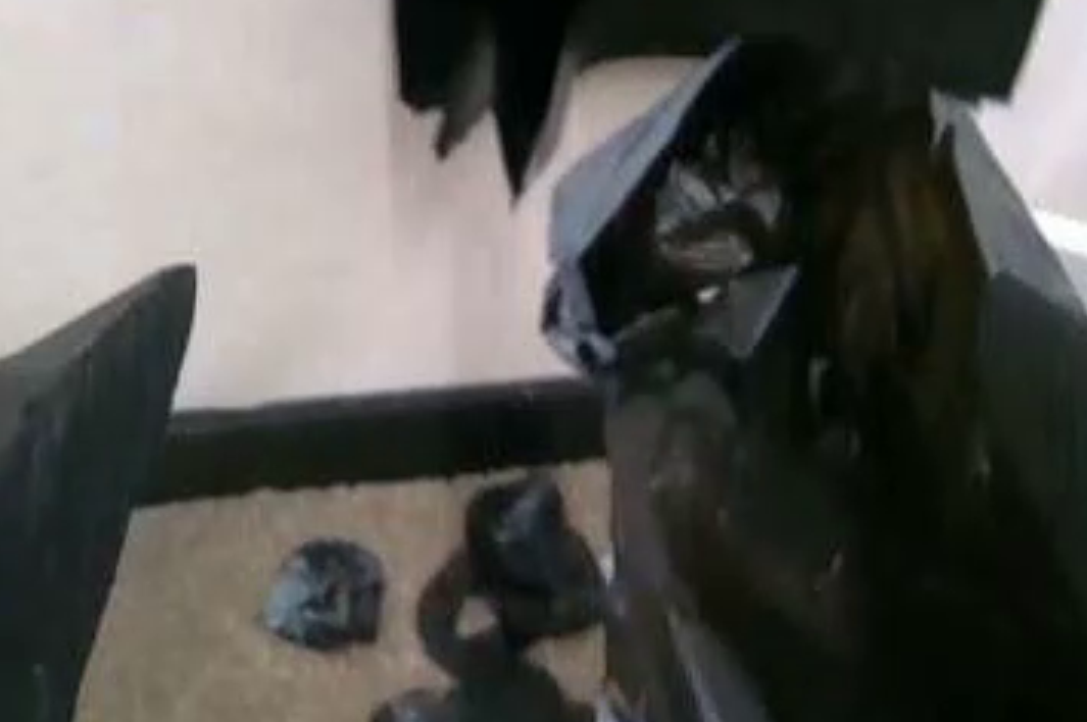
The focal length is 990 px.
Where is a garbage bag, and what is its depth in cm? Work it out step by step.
Location: (329, 588)
Edges: (274, 587), (380, 602)
Size in pixels = √((380 − 274)² + (602 − 587)²) = 107 px
Real size ≈ 5.7 cm
Depth = focal length × real size / size in pixels = 990 × 5.7 / 107 = 52.7 cm
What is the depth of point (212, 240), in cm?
47.8
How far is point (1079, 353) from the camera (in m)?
0.105
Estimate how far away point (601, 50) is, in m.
0.446
